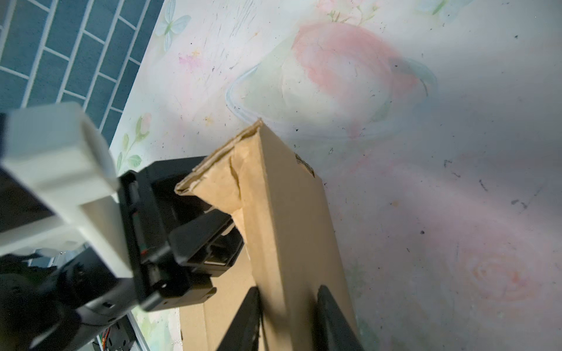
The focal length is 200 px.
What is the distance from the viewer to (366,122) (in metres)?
0.218

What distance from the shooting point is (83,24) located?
411 millimetres

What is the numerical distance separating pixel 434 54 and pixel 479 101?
0.197 ft

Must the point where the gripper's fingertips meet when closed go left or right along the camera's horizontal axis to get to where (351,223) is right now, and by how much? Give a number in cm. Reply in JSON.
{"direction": "right", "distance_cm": 7.2}

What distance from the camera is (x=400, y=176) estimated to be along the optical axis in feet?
0.650

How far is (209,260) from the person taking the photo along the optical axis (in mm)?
142

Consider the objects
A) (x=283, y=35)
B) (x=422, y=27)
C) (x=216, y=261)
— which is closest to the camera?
(x=216, y=261)

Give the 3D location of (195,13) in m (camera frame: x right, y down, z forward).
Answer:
(-0.174, -0.307, 0.380)

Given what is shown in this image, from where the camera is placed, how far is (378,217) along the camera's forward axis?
20.3cm

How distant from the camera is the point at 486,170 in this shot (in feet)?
0.557

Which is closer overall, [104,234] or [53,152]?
[53,152]

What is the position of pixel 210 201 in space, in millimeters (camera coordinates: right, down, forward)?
(-37, 8, 97)

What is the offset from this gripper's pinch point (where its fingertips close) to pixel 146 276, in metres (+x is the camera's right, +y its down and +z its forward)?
(-0.084, 0.002, 0.026)

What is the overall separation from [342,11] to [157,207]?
288mm

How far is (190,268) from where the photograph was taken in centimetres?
13.7

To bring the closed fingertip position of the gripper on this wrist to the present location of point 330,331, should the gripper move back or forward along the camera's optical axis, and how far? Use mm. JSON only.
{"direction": "back", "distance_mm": 27}

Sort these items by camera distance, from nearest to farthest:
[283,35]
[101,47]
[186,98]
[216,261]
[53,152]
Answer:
[53,152]
[216,261]
[283,35]
[186,98]
[101,47]

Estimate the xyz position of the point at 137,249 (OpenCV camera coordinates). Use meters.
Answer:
(-0.094, 0.039, 0.125)

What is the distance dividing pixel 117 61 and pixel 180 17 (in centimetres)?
20.8

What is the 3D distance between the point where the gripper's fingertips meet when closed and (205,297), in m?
0.092

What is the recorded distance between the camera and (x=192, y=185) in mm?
94

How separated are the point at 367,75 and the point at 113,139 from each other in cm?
57.8

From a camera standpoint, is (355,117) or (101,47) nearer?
(355,117)

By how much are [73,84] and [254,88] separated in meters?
0.454

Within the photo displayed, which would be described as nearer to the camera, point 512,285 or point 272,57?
point 512,285

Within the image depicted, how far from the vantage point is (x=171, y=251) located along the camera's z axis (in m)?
0.122

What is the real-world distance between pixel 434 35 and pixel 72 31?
0.636 metres
